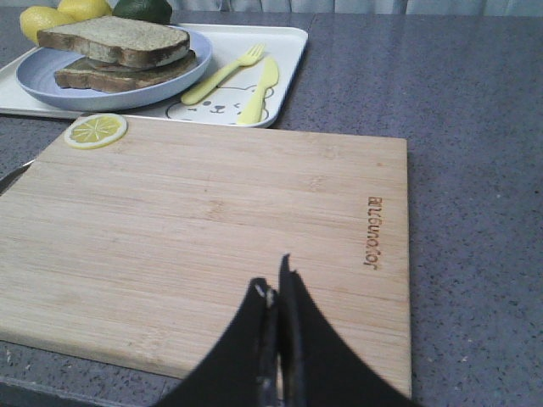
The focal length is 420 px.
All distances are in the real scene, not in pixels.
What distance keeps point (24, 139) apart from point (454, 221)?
1.383ft

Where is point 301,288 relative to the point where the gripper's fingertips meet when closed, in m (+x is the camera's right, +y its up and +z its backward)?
(0.005, 0.009, 0.013)

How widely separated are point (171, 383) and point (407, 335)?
0.136m

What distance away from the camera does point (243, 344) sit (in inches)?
3.13

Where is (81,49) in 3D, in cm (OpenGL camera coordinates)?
(-20.0, 15.4, -45.1)

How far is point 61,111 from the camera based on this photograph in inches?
17.79

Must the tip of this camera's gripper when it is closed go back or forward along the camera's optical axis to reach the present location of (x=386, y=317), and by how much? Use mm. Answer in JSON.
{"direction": "forward", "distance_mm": 127}

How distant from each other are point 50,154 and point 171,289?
0.206 m

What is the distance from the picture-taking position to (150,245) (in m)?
0.296

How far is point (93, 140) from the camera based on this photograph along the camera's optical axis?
0.395 m

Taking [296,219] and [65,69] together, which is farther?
[65,69]

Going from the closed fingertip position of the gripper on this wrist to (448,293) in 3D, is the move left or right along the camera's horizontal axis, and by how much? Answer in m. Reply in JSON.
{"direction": "right", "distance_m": 0.114}

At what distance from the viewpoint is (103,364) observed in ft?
0.821

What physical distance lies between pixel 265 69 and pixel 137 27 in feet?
0.519

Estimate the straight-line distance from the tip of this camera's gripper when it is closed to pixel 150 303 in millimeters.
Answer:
167

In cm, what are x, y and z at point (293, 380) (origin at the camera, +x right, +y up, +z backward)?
(0.4, -3.1, -7.0)

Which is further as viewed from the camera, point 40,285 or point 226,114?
point 226,114

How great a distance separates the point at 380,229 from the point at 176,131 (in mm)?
220

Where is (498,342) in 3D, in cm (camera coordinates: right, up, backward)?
(13.5, -8.7, -24.7)

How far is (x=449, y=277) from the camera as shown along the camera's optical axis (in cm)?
28.3

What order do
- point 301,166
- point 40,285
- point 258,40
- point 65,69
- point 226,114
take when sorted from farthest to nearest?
point 258,40 → point 65,69 → point 226,114 → point 301,166 → point 40,285

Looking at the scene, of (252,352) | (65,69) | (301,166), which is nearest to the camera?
(252,352)

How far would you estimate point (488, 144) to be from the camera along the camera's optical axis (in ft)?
1.290

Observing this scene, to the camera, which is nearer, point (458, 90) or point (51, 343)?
point (51, 343)

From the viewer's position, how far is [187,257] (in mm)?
286

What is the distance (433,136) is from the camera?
0.407 metres

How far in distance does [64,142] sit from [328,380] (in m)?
0.398
